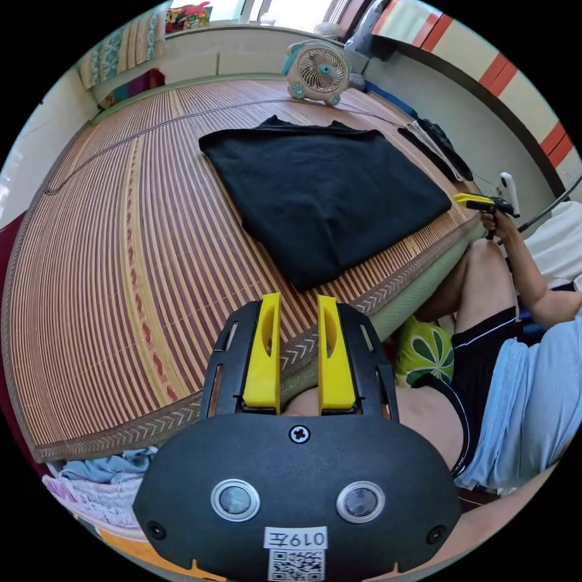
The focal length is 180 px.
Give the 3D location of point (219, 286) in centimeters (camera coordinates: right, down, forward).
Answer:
(-10.1, -0.6, 23.9)

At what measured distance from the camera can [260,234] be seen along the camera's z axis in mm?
272

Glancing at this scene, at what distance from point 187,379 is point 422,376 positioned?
2.060ft

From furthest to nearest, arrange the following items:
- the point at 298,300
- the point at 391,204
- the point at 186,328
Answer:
the point at 391,204 → the point at 298,300 → the point at 186,328

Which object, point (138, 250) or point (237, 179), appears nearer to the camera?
point (138, 250)

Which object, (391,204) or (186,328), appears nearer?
(186,328)

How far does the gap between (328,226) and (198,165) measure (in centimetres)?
31.5

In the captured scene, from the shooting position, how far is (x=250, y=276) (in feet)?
0.836

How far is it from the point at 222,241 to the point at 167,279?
0.331 feet

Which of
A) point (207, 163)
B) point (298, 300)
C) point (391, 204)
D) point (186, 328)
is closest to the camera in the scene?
point (186, 328)

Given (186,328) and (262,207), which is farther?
(262,207)

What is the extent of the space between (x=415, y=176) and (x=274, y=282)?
68.7 cm

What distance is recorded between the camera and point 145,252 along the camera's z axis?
22.8 cm

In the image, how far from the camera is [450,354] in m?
0.475

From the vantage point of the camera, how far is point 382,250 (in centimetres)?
33.2

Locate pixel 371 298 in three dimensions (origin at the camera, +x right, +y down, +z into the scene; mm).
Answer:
(143, 13, 296)

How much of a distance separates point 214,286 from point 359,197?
0.352 meters

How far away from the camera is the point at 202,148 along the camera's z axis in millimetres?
312

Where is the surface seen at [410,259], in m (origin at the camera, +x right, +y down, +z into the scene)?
(0.278, -0.075, 0.356)

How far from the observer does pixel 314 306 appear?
26.3cm

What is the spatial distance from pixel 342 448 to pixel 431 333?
657 millimetres

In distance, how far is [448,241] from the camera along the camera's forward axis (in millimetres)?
428

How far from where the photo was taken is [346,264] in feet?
0.966
